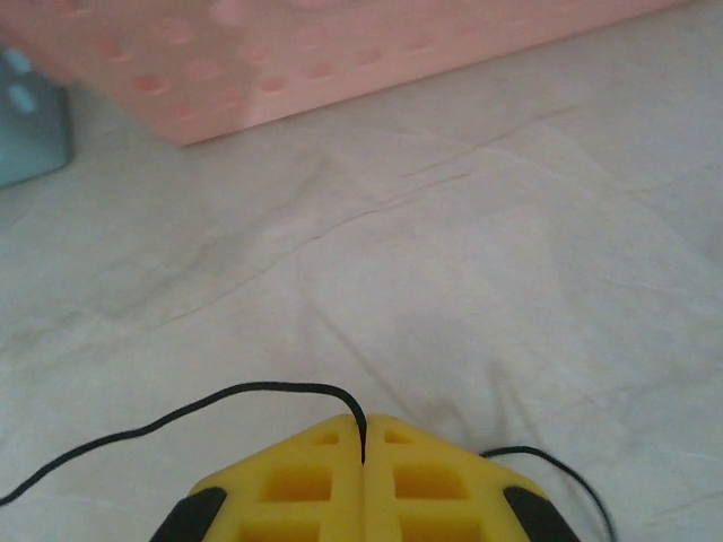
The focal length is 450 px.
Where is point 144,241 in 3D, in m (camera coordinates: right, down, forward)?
(-0.073, -0.011, 0.153)

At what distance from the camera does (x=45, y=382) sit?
0.488ft

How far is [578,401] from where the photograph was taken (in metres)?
0.13

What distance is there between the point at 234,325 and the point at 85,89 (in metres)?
0.11

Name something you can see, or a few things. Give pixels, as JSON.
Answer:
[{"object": "black wire", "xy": [261, 386]}]

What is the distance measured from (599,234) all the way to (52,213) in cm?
18.6

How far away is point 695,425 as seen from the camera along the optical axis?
4.79 inches

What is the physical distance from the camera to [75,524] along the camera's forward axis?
5.48 inches

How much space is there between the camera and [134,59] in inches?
4.12

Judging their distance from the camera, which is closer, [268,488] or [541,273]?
[268,488]

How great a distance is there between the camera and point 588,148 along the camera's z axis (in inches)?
5.45

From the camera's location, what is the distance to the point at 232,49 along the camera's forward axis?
0.11m

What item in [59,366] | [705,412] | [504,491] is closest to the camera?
[504,491]

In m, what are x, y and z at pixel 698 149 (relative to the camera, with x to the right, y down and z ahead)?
(0.105, -0.038, 0.134)

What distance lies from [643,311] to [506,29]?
0.09 metres

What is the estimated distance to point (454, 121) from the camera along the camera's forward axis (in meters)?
0.15

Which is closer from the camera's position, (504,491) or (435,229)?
(504,491)

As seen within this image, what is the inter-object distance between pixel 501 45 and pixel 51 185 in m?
0.16
